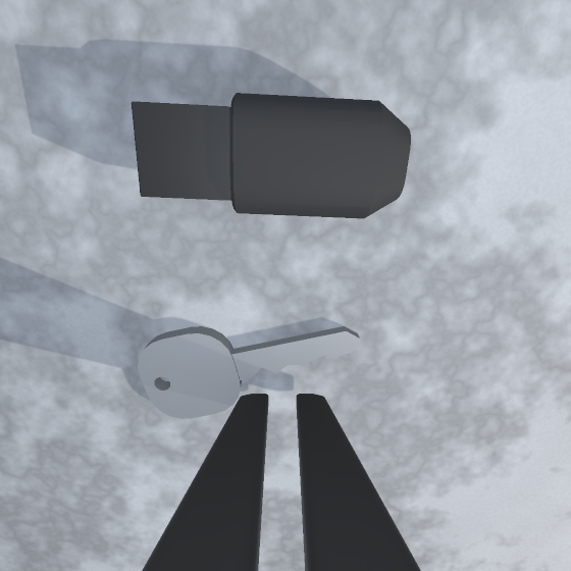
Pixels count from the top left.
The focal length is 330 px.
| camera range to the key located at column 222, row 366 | 8.0cm |
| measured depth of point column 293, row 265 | 7.6cm |
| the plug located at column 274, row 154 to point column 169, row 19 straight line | 3.5cm |
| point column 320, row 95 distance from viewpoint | 6.5cm |
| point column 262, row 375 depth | 8.6cm |
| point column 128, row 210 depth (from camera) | 7.1cm |
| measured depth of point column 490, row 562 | 11.2cm |
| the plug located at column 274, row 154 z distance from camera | 5.2cm |
